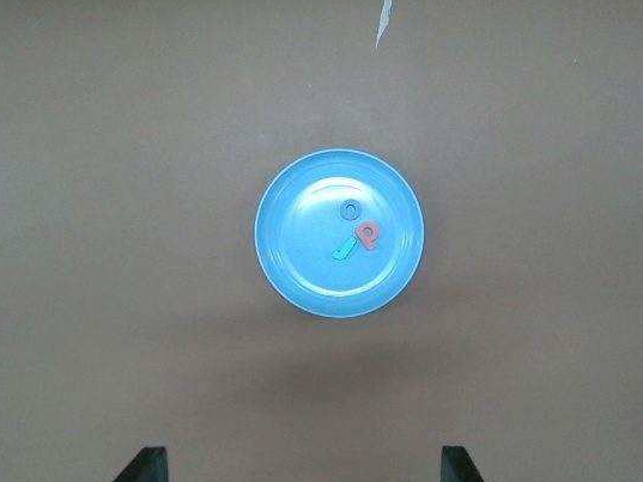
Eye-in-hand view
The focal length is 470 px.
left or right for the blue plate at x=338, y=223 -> right
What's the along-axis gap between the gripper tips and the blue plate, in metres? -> 0.403 m
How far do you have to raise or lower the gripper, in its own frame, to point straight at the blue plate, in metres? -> up: 0.097 m
